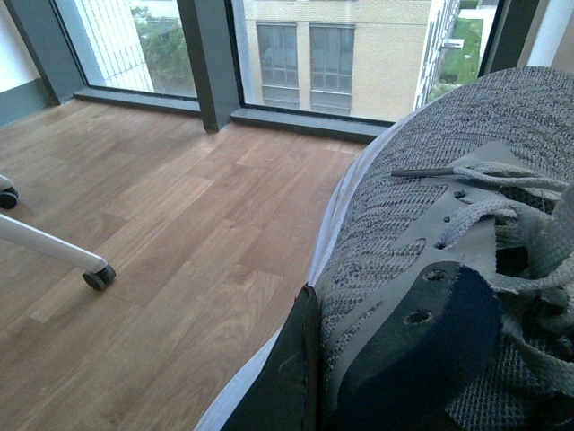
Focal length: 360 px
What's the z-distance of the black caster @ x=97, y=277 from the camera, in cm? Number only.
77.1
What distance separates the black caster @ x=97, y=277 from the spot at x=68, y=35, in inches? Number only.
55.7
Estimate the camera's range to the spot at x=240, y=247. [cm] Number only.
86.7
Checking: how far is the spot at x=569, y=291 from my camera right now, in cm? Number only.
7.7
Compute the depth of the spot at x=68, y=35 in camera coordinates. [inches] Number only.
63.7
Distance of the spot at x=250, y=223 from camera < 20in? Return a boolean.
False
